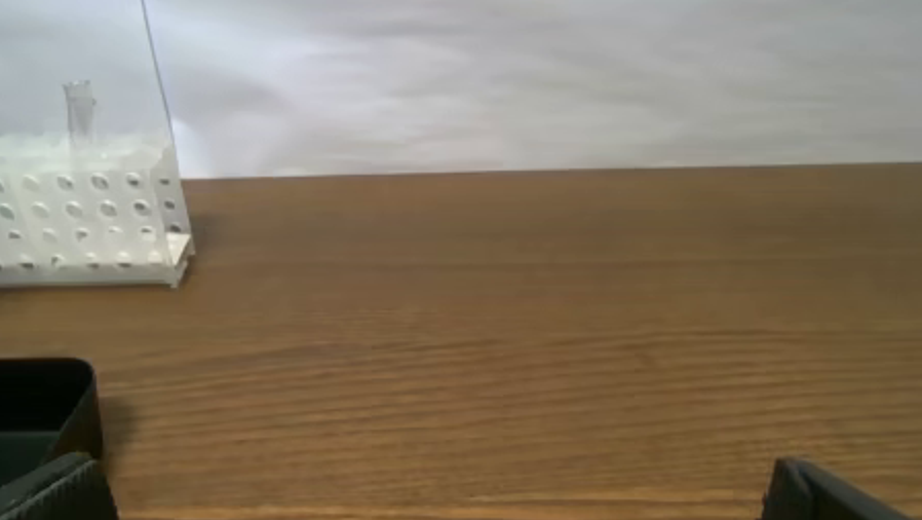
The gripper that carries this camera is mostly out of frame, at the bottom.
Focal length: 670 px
TCP to the translucent white rack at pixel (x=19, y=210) along tool axis:
336 millimeters
the translucent white rack L-R distance from jaws:
left 281 millimeters
